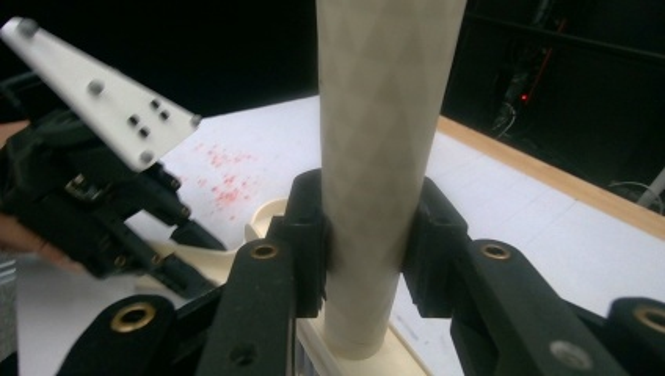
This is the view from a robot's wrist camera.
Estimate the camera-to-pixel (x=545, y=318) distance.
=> Close to 5.3 centimeters.
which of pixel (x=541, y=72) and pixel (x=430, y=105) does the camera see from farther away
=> Pixel (x=541, y=72) sits farther back.
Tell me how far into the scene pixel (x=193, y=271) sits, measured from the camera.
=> Estimated at 22.5 centimeters.
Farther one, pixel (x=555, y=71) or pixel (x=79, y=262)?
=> Pixel (x=555, y=71), I'd say.
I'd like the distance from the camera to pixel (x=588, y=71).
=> Close to 150.4 centimeters.
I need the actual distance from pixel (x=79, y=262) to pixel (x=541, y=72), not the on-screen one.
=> Approximately 204.4 centimeters.
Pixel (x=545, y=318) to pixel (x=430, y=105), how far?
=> About 4.1 centimeters.
